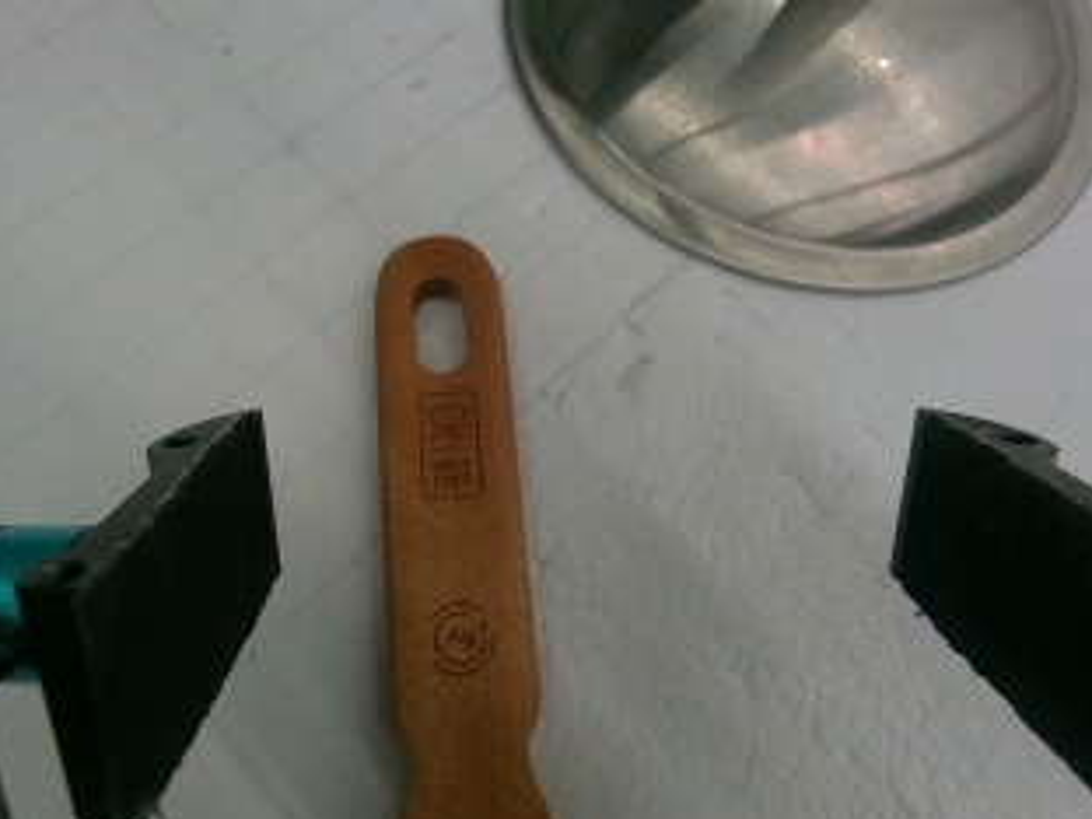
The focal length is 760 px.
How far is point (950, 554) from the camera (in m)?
0.088
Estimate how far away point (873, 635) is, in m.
0.139
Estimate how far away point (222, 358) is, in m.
0.149
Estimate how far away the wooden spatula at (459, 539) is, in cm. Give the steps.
Physical span ≈ 2.4 cm
Opposite edges: (383, 546), (522, 535)
Span in pixels = √((522 - 383)² + (546 - 535)²) = 139 px
Depth = focal length × physical span / span in pixels = 760 × 2.4 / 139 = 13.1 cm
